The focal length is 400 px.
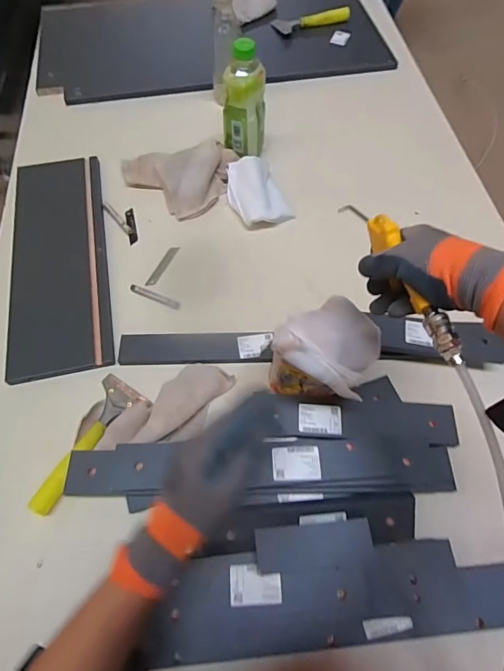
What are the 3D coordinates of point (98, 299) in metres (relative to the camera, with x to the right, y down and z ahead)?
(-0.277, -0.066, 0.723)

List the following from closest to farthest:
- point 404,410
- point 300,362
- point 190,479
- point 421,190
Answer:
point 190,479 < point 300,362 < point 404,410 < point 421,190

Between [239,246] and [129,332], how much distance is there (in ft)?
0.997

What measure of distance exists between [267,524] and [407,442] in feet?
0.757

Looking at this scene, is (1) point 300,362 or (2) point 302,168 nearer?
(1) point 300,362

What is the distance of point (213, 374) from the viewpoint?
64.7 cm

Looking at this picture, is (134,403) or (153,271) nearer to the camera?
(134,403)

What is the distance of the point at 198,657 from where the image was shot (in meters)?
0.476

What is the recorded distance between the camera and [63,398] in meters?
0.640

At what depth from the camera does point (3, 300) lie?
718 mm

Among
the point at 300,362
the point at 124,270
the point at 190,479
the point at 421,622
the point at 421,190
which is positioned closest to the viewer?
the point at 190,479

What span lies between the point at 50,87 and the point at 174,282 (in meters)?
0.686

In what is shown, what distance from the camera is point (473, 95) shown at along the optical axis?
82.52 inches

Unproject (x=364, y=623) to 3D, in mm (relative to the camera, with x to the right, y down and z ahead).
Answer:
(138, 353, 492)

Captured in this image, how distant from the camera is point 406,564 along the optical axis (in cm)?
51.2

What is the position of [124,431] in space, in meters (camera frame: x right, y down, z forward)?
(-0.190, 0.144, 0.600)

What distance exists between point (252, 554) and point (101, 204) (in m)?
0.717

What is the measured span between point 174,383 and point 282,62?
98.5 cm

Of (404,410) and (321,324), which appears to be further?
(404,410)

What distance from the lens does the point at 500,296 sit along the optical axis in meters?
0.310

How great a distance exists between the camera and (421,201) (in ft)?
2.805

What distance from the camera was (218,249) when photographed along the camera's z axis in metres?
0.832

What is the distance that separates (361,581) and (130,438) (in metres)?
0.364
